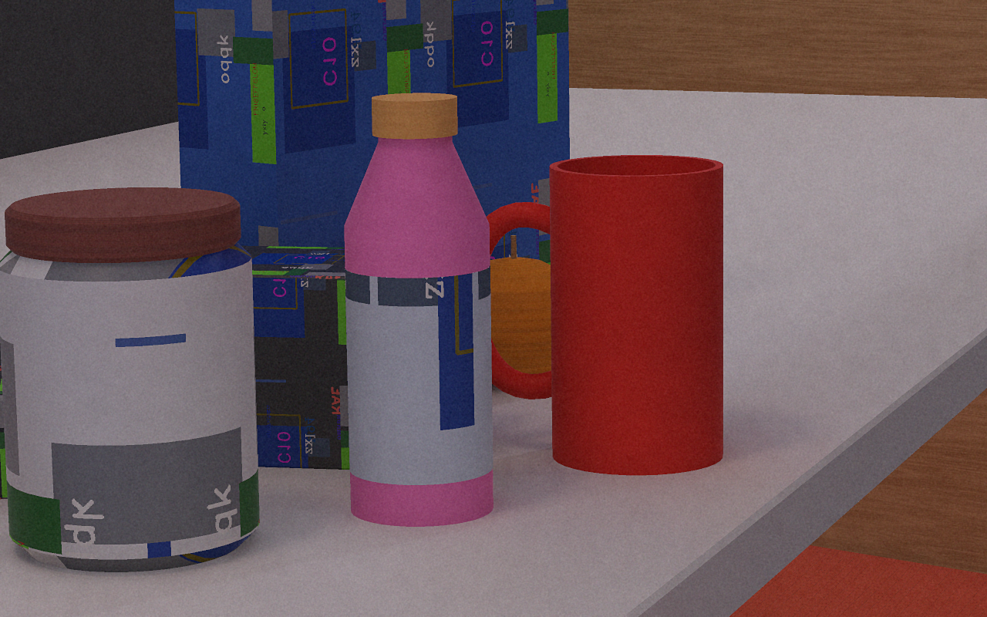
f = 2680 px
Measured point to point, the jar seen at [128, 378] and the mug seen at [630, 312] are 21.4 cm apart.
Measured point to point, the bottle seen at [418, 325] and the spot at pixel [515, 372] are 12.3 cm apart.
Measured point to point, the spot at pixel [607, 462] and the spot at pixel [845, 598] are 288.2 cm apart.
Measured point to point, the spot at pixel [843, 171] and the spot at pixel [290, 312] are 93.2 cm apart.
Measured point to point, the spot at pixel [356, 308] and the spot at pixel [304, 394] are 9.4 cm apart.
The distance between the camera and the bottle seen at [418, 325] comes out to 92.5 cm.
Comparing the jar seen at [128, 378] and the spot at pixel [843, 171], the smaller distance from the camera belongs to the jar seen at [128, 378].
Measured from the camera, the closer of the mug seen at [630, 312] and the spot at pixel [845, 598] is the mug seen at [630, 312].
